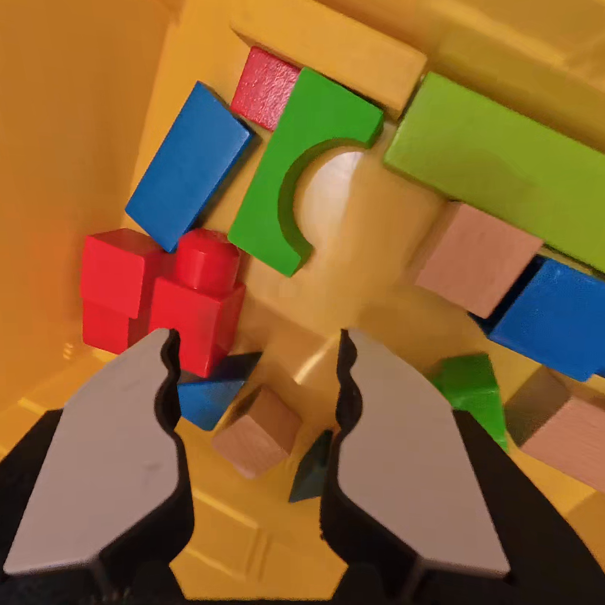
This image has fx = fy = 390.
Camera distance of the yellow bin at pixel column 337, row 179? 17.3 centimetres
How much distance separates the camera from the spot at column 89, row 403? 8.4 centimetres
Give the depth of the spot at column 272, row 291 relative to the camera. 18.9 centimetres
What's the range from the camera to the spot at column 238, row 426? 17.7 centimetres
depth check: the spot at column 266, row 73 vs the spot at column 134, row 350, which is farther The spot at column 266, row 73
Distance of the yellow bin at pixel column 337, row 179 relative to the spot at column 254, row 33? 5.7 centimetres
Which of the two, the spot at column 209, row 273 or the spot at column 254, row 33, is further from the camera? The spot at column 209, row 273
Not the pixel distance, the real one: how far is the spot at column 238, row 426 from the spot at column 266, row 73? 14.0 centimetres
